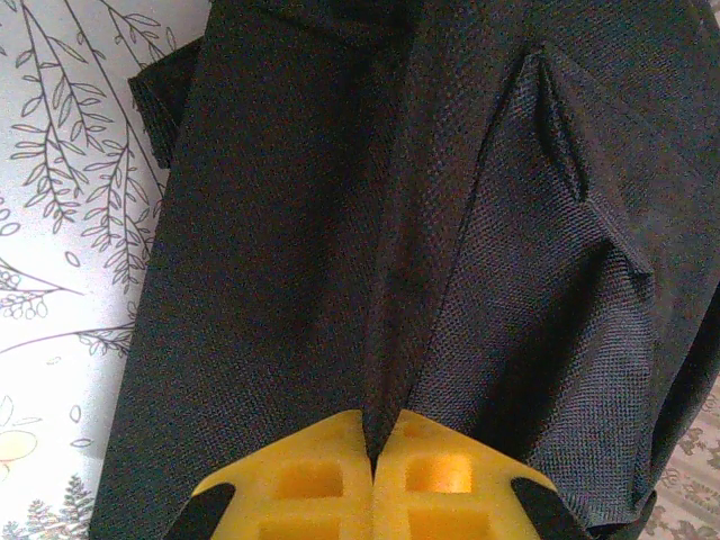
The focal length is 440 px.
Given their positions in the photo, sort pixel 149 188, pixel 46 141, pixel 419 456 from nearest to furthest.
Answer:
pixel 419 456 → pixel 46 141 → pixel 149 188

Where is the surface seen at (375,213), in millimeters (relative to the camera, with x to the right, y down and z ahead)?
(3, -17, 132)

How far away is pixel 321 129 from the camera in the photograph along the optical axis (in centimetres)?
13.4

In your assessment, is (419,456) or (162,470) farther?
(162,470)

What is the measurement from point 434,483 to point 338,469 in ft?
0.055

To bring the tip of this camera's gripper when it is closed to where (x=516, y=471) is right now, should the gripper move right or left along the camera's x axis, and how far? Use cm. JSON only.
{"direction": "right", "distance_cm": 2.1}

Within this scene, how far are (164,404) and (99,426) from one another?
4.1cm

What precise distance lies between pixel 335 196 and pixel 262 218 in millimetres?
23

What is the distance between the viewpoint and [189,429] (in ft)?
0.439

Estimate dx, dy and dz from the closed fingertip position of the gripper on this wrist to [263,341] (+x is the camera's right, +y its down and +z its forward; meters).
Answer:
(-0.032, -0.013, 0.040)

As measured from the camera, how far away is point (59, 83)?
0.118 m

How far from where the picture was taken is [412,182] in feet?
0.276

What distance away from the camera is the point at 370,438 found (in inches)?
2.96

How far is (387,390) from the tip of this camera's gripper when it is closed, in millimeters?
20

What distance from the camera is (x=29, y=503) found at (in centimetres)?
14.6

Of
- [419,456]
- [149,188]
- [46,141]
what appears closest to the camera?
[419,456]

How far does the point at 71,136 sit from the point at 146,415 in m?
0.086

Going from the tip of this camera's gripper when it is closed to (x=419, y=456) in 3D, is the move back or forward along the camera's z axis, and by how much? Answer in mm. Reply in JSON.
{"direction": "back", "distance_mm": 23}

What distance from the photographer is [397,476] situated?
6.6 centimetres

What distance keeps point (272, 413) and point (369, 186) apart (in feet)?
0.248

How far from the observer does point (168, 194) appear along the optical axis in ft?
0.421

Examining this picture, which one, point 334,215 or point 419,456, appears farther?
point 334,215

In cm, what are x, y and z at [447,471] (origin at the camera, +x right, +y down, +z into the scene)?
(1.4, 3.3, 7.2)

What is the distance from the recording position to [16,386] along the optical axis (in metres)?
0.133

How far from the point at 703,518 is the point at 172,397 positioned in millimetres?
843

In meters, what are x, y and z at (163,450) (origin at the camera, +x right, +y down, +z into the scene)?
(-0.062, 0.056, 0.135)
